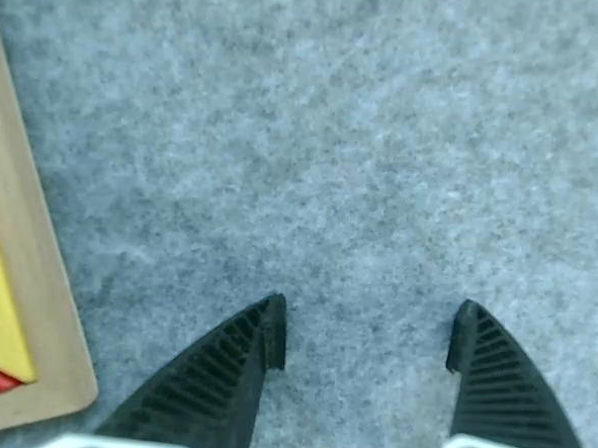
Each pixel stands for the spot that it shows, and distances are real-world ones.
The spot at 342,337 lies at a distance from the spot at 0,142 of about 9.5 centimeters.
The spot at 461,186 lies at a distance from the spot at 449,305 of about 3.1 centimeters.
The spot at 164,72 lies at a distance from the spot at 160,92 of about 0.5 centimeters.
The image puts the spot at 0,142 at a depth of 10.9 centimeters.
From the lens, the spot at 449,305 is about 11.6 centimeters away.
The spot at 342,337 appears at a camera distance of 11.8 centimeters.
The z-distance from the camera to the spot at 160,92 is 11.5 centimeters.
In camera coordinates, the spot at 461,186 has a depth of 11.3 centimeters.
